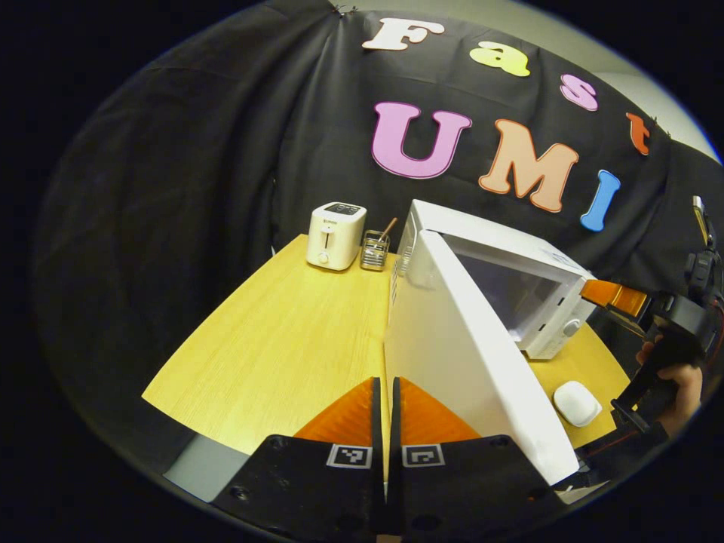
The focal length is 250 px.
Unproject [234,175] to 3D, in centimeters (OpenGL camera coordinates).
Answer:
(-40.2, 33.6, -61.9)

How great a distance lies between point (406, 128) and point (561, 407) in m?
0.958

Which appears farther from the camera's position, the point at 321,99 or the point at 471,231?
the point at 321,99

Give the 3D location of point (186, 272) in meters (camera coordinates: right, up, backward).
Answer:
(-0.452, 0.000, -0.498)

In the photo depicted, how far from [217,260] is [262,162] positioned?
395 millimetres

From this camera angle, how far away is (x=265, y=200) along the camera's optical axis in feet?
2.660

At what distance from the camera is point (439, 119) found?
1.959 ft

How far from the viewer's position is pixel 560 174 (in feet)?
1.824

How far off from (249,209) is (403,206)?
0.536 meters

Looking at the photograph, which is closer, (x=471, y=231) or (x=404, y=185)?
(x=471, y=231)

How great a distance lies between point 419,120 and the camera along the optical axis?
24.49 inches

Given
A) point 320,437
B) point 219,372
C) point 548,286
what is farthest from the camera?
point 548,286

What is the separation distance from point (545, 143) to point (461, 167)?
1.133ft

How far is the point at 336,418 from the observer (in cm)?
9.3

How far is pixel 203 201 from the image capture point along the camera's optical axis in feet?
1.638

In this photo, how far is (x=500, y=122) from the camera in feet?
1.752

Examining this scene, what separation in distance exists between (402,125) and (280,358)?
80.3 cm

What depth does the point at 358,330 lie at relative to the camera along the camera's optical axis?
45.0 centimetres

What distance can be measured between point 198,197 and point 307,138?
45.1cm

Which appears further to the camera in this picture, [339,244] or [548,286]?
[339,244]

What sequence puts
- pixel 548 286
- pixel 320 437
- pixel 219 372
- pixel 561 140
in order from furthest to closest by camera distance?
pixel 561 140 > pixel 548 286 > pixel 219 372 > pixel 320 437

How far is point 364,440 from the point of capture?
75mm

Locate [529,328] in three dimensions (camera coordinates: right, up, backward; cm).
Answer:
(34.5, -13.4, -39.8)
